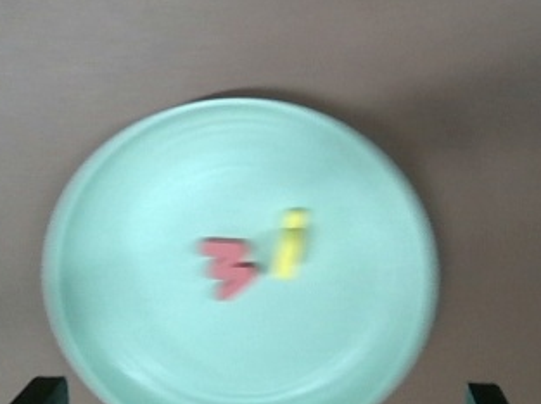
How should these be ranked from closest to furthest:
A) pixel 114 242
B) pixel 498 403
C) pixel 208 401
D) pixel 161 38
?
1. pixel 498 403
2. pixel 161 38
3. pixel 114 242
4. pixel 208 401

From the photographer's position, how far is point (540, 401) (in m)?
0.397

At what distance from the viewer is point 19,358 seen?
0.399 m

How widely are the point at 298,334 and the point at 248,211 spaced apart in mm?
77

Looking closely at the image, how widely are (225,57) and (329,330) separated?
0.161 meters

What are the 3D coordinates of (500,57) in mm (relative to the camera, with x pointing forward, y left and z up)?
(338, -120, 75)

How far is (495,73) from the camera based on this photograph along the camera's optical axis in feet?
1.116

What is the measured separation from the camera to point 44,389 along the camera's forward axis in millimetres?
146

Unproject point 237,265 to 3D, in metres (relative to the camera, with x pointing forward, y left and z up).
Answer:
(0.370, 0.017, -0.034)

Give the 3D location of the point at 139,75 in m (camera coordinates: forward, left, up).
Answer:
(0.347, 0.067, 0.066)

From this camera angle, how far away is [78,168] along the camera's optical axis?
363 millimetres

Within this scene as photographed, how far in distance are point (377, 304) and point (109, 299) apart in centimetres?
14.7

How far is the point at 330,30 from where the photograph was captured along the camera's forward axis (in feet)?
1.105

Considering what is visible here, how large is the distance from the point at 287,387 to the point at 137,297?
9.9 centimetres

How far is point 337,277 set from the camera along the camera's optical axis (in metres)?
0.371

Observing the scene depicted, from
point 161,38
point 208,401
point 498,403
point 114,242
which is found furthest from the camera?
point 208,401

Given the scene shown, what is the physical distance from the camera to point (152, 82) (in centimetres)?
34.8

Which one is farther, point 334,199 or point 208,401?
point 208,401

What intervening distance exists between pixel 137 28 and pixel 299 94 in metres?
0.089

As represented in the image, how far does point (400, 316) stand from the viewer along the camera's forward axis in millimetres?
365

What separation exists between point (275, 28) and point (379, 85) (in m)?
0.061

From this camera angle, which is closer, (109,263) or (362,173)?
(362,173)
